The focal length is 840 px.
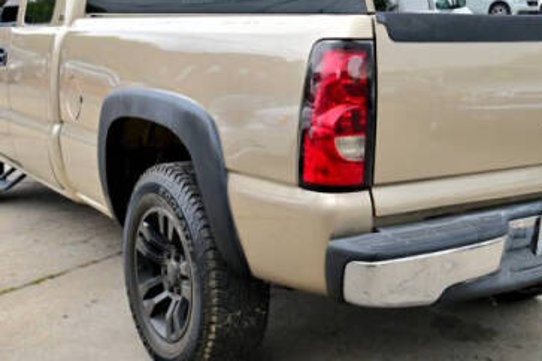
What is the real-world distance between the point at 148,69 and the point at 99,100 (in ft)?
1.48

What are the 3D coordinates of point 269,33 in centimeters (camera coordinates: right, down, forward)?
(0, -46, 266)

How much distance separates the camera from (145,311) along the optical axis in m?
3.40

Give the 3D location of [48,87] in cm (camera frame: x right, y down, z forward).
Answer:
(-106, -45, 411)

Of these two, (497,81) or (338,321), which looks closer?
(497,81)

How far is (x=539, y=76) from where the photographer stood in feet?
8.99

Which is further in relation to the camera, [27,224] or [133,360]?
[27,224]

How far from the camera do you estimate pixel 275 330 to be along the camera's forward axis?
3705mm

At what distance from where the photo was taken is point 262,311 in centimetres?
304

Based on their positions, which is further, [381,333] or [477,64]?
[381,333]

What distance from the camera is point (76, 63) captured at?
379cm

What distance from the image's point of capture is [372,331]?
3.71 m

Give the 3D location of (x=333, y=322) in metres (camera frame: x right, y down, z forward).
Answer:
(0.28, 0.64, 3.80)

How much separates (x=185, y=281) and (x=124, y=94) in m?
0.76

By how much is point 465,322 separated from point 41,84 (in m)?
2.33

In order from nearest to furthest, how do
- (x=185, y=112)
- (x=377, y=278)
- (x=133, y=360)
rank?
(x=377, y=278) < (x=185, y=112) < (x=133, y=360)

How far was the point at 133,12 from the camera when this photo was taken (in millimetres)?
3934

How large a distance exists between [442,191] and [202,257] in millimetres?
857

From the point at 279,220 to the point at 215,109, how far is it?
47 centimetres

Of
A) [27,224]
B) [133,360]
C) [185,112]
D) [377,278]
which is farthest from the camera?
[27,224]

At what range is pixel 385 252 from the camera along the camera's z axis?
2.39m

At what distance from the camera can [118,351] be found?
3560 mm

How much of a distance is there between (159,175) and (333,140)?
918 mm
